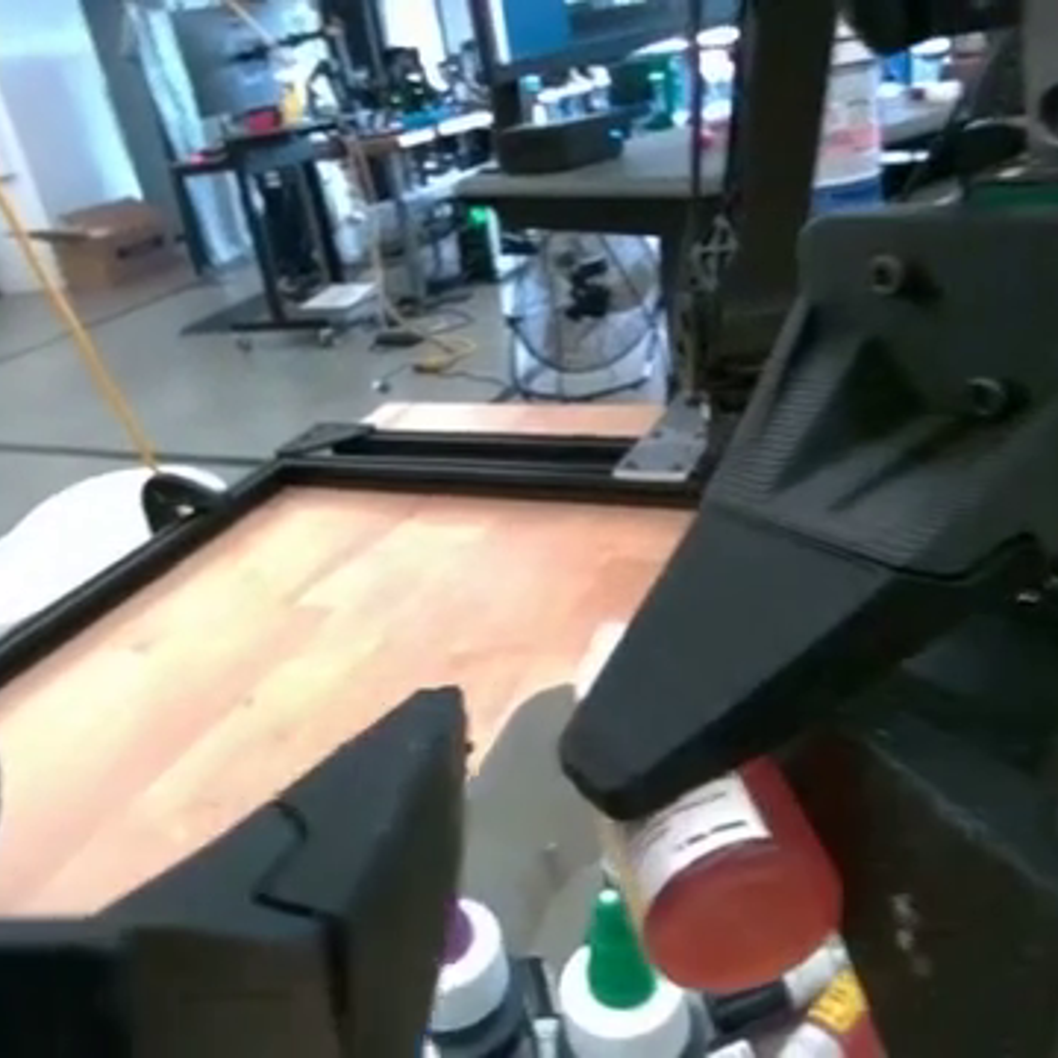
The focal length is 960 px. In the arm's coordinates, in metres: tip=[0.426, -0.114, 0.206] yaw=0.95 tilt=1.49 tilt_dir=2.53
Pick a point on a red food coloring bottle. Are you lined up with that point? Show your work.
Red food coloring bottle: pixel (727, 889)
Spot straight below the gripper: (621, 705)
Offset right in the picture: about 0.007 m
Offset up in the picture: about -0.027 m
Picture right, in the arm's axes = (cos(yaw), sin(yaw)) = (cos(0.95), sin(0.95)) = (0.582, 0.813)
Picture up, in the arm's axes = (-sin(yaw), cos(yaw)) = (-0.813, 0.582)
Move = offset right * picture right + offset up * picture up = 0.007 * (0.582, 0.813) + (-0.027) * (-0.813, 0.582) = (0.026, -0.010) m
Goal = tip + move = (0.426, -0.114) + (0.026, -0.010) = (0.452, -0.124) m
Distance to move = sqrt(0.026^2 + (-0.010)^2) = 0.028 m
Lined up (within 0.02 m)? 0.028 >= 0.02, so no
